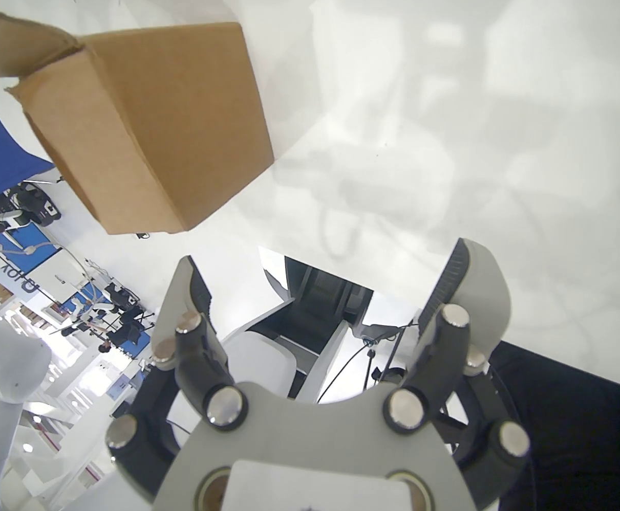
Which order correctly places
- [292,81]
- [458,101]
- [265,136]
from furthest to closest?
[265,136]
[292,81]
[458,101]

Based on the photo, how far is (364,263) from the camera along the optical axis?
0.193m

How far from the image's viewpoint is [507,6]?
0.071 m

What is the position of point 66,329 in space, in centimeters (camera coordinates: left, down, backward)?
(347.8, 106.8, -338.1)

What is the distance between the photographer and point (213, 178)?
12.2 cm

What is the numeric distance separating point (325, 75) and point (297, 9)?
0.030 metres

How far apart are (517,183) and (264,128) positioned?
138mm

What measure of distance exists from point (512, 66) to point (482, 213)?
0.067m

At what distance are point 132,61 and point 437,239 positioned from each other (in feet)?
0.555

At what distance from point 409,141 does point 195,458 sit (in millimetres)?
141

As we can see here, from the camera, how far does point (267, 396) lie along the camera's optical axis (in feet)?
0.202

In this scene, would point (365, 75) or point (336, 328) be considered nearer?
point (365, 75)

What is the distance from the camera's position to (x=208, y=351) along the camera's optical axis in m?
0.076

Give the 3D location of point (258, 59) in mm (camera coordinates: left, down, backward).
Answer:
(26, -104, -122)

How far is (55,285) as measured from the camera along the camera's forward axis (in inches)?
126.73

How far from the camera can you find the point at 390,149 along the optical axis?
125 mm

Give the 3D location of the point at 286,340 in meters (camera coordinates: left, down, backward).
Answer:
(0.059, 0.250, -0.735)

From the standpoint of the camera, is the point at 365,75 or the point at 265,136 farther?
the point at 265,136

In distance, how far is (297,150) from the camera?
0.490 ft

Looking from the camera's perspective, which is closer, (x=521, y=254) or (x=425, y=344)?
(x=425, y=344)

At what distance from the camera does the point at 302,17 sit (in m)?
0.100

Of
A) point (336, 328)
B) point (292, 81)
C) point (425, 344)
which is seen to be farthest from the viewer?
point (336, 328)

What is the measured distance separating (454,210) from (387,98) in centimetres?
6.9
